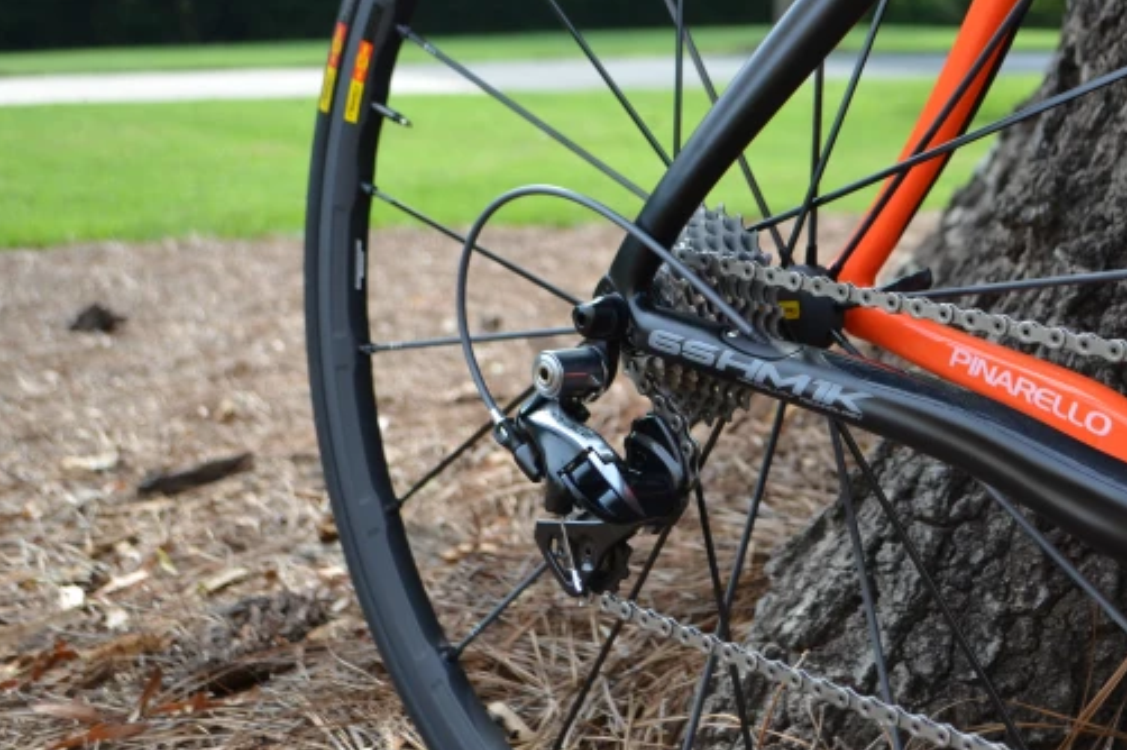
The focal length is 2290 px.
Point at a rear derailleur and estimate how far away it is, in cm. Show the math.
Pixel: (593, 472)
Opposite edges: (557, 351), (622, 580)
Size in the image = √((622 - 557)² + (580 - 351)²) = 238 px
Physical size ≈ 10.3 cm
Depth = focal length · physical size / size in the image = 2290 · 10.3 / 238 = 99.1 cm
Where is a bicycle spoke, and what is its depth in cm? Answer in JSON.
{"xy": [712, 670], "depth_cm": 105.0}
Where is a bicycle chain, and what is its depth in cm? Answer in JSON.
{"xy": [966, 742], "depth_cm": 89.1}
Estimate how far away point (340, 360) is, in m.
1.123
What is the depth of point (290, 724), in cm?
120.2
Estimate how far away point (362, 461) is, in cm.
112.1
